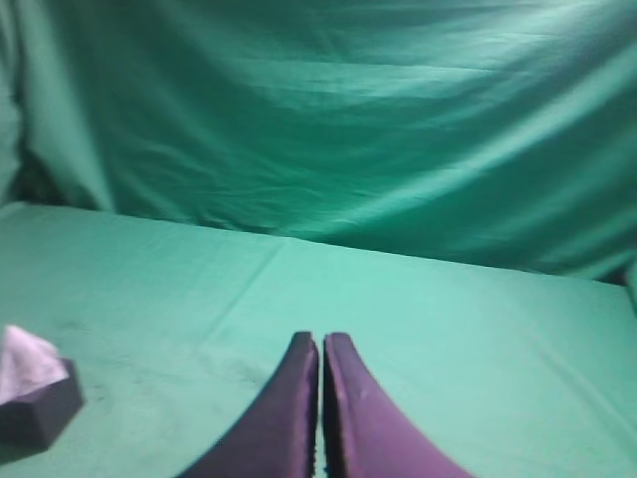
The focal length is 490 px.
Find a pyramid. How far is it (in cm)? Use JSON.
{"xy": [27, 361], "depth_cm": 45.4}
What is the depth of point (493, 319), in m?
0.626
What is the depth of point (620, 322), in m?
0.606
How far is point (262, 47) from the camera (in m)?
0.766
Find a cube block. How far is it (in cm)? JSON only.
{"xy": [42, 413], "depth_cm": 45.4}
